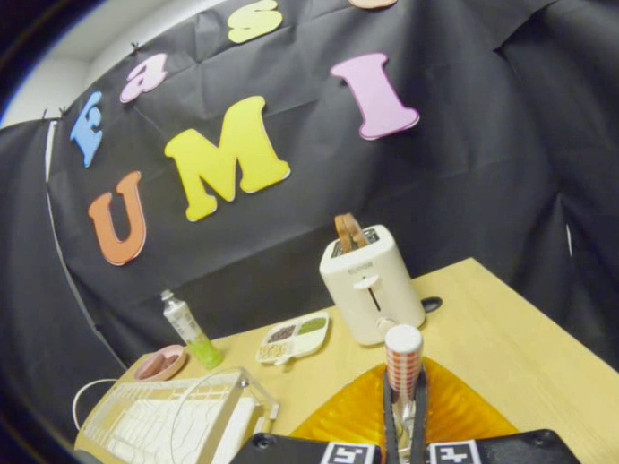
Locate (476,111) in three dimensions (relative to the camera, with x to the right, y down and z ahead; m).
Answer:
(0.413, -0.390, 0.621)

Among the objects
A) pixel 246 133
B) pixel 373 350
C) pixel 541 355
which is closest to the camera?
pixel 541 355

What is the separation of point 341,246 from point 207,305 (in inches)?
21.85

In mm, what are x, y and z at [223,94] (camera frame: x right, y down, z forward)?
(-302, -468, 759)

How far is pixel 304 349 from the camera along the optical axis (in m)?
0.471

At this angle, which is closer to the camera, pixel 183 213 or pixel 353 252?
pixel 353 252

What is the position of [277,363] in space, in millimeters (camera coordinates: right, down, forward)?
(-73, 257, 461)

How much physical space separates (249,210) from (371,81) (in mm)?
507

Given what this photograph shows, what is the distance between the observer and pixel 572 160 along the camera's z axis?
472mm

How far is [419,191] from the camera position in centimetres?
68.8

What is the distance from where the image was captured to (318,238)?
745mm

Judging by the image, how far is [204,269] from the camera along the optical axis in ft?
2.649

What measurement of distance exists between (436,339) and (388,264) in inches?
5.38

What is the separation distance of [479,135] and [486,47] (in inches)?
14.01

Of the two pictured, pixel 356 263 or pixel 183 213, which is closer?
pixel 356 263

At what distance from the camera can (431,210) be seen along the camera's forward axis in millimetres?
688

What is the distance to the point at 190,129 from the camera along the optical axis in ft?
2.562

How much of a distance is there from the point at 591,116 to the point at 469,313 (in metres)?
0.564

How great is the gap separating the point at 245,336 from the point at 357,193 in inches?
19.87

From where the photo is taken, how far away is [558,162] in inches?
21.10

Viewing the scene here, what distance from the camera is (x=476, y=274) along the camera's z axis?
1.543 feet

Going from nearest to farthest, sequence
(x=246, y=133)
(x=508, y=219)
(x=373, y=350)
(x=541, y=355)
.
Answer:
(x=541, y=355) < (x=373, y=350) < (x=508, y=219) < (x=246, y=133)
